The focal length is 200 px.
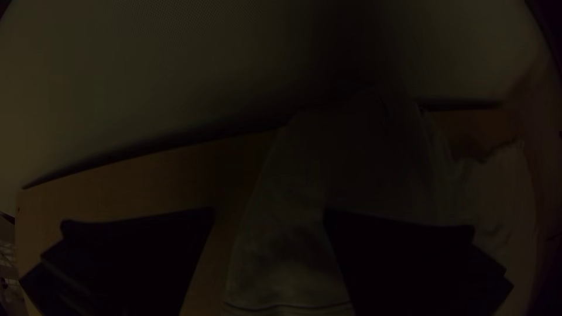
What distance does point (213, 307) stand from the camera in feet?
0.33

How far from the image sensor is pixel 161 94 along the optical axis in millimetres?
132

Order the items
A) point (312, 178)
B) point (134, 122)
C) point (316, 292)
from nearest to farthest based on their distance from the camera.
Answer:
point (316, 292)
point (312, 178)
point (134, 122)

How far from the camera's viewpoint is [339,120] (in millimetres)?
135

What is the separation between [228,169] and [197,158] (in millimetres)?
27

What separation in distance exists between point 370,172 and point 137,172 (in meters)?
0.18

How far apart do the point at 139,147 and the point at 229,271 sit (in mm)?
141

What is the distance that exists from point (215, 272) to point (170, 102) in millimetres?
128

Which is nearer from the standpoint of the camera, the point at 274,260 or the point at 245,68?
the point at 274,260

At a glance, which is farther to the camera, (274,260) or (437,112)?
(437,112)

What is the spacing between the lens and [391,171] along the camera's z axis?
12.0cm

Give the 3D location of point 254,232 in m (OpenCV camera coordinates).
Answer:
(-0.007, 0.039, 0.105)

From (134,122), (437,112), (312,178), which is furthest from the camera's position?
(437,112)

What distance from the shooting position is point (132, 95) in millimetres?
123

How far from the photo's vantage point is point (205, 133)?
175 mm

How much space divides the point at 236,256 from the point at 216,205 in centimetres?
4.1

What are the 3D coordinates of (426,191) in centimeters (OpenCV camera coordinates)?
(11.9, 2.3, 11.7)

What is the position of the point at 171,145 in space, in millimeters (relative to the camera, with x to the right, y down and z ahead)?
(-90, -14, 175)

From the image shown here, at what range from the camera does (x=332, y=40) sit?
0.405 feet

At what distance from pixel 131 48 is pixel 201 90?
0.210 ft

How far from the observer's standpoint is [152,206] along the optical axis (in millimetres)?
133

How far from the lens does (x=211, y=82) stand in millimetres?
136

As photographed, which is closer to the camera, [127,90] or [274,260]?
[274,260]
